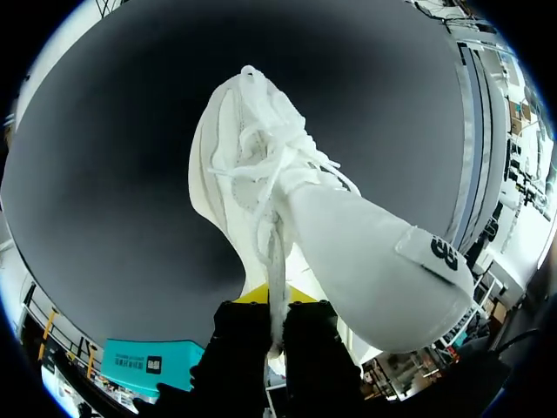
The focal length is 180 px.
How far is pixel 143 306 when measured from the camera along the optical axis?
0.269 m

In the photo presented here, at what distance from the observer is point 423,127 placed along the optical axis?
0.243 metres

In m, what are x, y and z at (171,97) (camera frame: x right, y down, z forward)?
(-0.119, -0.131, 0.152)

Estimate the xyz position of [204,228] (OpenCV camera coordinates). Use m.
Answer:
(-0.097, 0.020, 0.232)

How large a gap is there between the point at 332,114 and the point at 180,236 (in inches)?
10.22

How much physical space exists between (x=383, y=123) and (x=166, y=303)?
1.615 feet

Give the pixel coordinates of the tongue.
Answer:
(374,262)

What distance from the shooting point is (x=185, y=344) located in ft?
1.105

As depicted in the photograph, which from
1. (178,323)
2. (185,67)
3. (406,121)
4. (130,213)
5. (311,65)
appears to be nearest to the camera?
(185,67)

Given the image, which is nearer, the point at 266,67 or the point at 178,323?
the point at 266,67

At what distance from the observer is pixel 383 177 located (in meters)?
0.266

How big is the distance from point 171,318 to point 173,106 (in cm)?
38.7

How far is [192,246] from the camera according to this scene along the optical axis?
239mm

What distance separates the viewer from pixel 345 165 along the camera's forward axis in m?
0.240

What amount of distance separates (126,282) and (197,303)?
0.478 feet

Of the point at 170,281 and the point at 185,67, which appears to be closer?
the point at 185,67

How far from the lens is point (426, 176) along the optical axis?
295mm

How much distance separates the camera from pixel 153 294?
26.2cm
